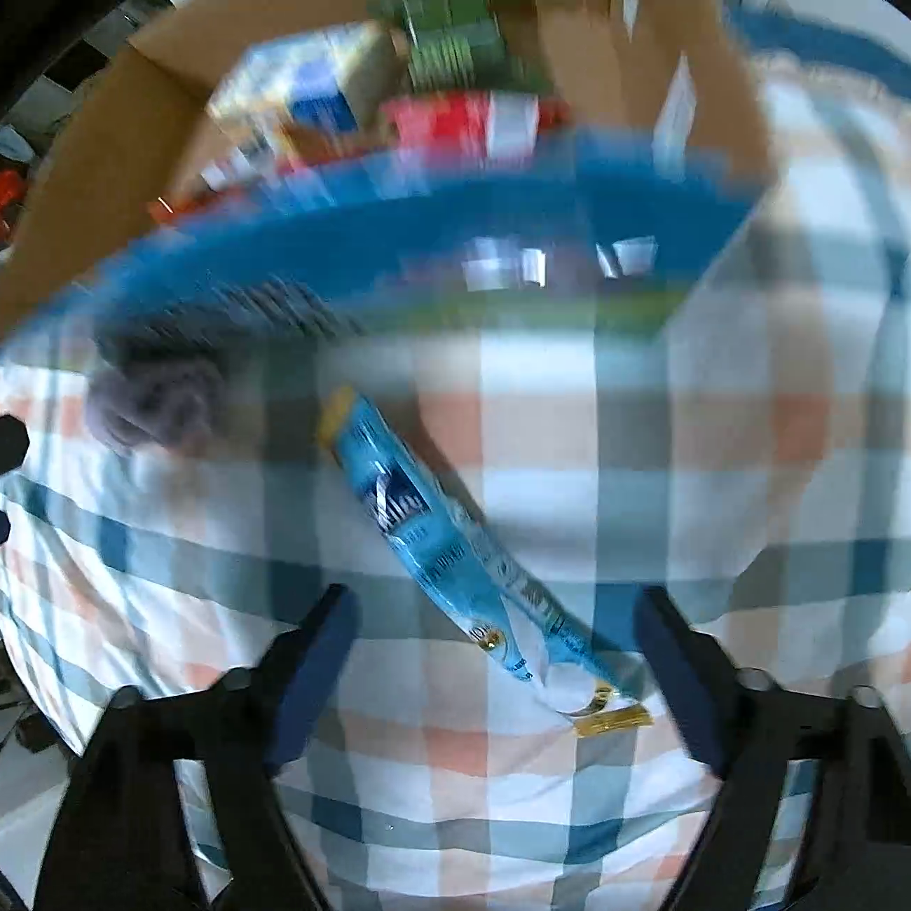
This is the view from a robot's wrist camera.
- Looking at the long blue snack packet located at (x=460, y=567), how wide is it (centimeters)?
= 3.0
- what is distance of the long blue snack packet located at (x=460, y=567) to the camera
(in centimeters)
= 14.0
